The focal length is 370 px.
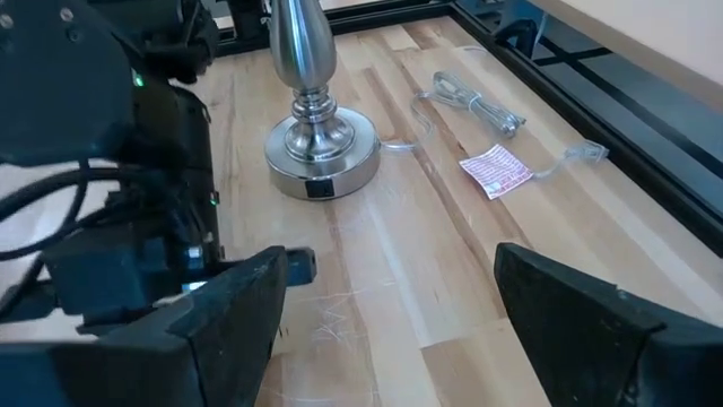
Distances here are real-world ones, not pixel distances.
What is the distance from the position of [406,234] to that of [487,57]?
361 millimetres

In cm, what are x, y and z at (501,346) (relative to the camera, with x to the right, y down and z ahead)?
(10.6, 10.8, 27.1)

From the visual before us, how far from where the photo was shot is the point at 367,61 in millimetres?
583

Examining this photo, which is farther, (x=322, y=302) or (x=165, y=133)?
(x=322, y=302)

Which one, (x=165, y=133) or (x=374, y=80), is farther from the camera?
(x=374, y=80)

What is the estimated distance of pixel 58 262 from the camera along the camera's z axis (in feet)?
0.55

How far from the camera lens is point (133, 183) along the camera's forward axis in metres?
0.19

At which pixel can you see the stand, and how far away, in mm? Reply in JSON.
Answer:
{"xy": [319, 147], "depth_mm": 377}

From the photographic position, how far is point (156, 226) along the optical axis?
17.8cm

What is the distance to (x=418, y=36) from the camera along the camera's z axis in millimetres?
625

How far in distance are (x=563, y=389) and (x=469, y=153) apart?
36.0cm

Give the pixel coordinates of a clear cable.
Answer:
[480, 107]

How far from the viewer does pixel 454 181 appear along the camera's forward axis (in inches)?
15.28

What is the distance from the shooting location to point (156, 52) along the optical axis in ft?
0.64

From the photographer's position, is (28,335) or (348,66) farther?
(348,66)

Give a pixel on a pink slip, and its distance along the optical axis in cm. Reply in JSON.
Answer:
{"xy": [495, 171], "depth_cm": 38.8}

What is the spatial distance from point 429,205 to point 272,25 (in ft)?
0.72

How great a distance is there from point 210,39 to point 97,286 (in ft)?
0.52

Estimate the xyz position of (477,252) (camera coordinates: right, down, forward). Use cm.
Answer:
(10.6, 4.5, 32.8)

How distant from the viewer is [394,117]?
18.75 inches
